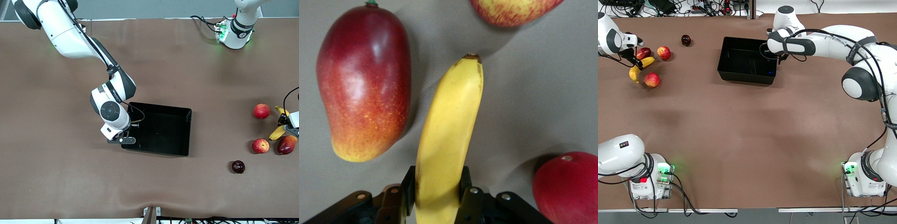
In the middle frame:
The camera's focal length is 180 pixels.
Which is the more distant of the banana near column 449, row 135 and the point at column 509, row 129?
The point at column 509, row 129 is the more distant one.
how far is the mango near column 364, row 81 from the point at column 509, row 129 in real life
They're about 0.137 meters apart.
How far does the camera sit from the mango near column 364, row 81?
Depth: 0.115 meters.
